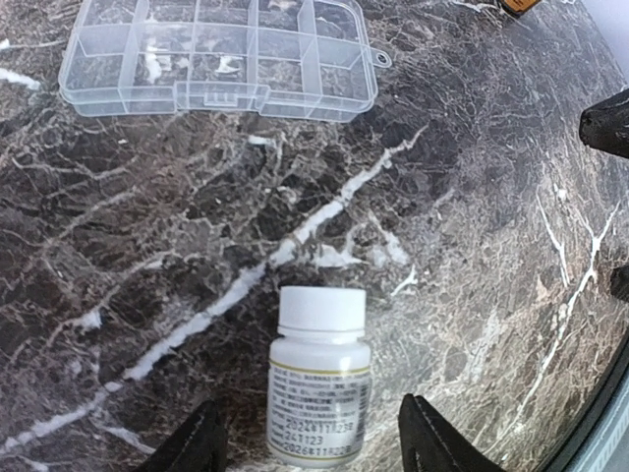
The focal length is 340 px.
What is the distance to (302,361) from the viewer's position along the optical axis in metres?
0.094

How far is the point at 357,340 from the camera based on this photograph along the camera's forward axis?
0.102m

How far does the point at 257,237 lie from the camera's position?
126 millimetres

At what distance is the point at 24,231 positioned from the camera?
97mm

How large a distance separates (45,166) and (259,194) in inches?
3.47

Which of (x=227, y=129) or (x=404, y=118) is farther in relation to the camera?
(x=404, y=118)

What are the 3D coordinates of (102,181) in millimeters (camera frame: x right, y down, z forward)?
(-76, -21, 109)

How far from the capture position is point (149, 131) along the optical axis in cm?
11.7

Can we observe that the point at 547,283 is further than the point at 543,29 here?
No

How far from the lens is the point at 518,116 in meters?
0.191

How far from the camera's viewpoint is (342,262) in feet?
0.442

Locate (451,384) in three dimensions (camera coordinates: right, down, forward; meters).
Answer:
(0.071, 0.072, 0.144)

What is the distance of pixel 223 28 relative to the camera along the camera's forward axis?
133 mm

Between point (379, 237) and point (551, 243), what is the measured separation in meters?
0.139

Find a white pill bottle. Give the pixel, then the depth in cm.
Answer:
(316, 379), 9.2 cm

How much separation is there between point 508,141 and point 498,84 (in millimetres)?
45

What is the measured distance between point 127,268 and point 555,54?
39.4cm

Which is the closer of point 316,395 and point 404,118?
point 316,395
